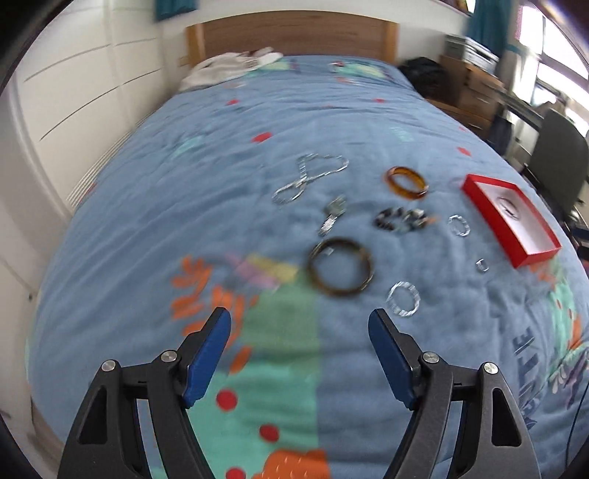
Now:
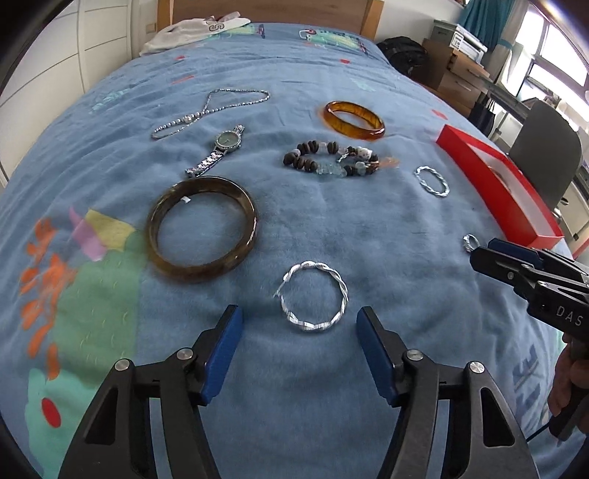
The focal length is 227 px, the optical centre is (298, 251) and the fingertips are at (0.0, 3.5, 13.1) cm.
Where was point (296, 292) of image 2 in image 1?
[396, 297]
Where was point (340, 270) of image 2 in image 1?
[414, 286]
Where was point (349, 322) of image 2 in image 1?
[421, 311]
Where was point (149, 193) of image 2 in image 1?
[298, 246]
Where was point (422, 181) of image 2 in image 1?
[453, 227]
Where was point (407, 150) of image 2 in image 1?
[443, 205]
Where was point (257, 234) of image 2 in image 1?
[375, 271]
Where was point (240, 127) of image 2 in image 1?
[342, 197]
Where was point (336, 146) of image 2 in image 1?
[402, 210]
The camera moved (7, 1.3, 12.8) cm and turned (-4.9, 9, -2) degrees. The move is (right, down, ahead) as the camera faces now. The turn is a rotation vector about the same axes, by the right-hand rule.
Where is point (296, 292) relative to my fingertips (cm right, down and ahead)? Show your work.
In image 1: (396, 297)
Lens distortion: too large to triangulate
Depth by eye ≈ 12.2 cm
Right of the camera = (x - centre x) · depth / focal length = (296 - 298) · 12.2 / 227 = -0.1 cm
Down from the camera = (y - centre y) · depth / focal length = (292 - 251) · 12.2 / 227 = 2.2 cm
Offset = (right, down, depth) - fingertips = (-0.1, 2.2, 12.2) - (0.0, 3.5, 13.1) = (-0.1, -1.3, -0.9) cm
Between the fingers? maybe
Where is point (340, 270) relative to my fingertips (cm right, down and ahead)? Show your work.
In image 1: (414, 286)
Lens distortion: too large to triangulate
Depth by eye ≈ 13.2 cm
Right of the camera = (x - centre x) · depth / focal length = (340 - 298) · 13.2 / 227 = 2.4 cm
Down from the camera = (y - centre y) · depth / focal length = (270 - 251) · 13.2 / 227 = 1.1 cm
Offset = (right, down, depth) - fingertips = (2.4, 1.1, 13.2) - (0.0, 3.5, 13.1) = (2.4, -2.4, 0.1) cm
Between the fingers? no
